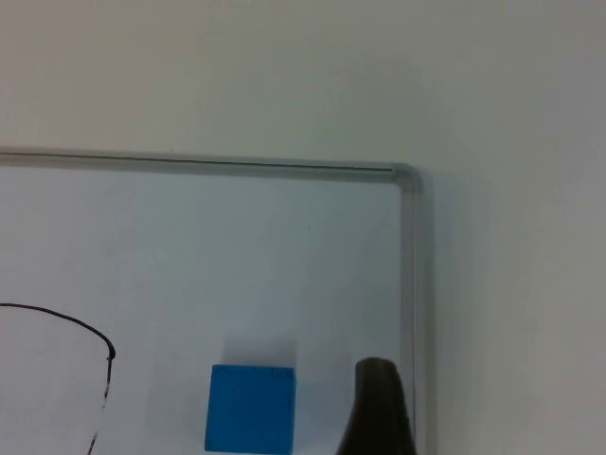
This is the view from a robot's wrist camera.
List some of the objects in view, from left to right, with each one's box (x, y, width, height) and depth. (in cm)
1. whiteboard: [0, 165, 415, 290], 42.6 cm
2. blue cube: [205, 365, 90, 90], 34.2 cm

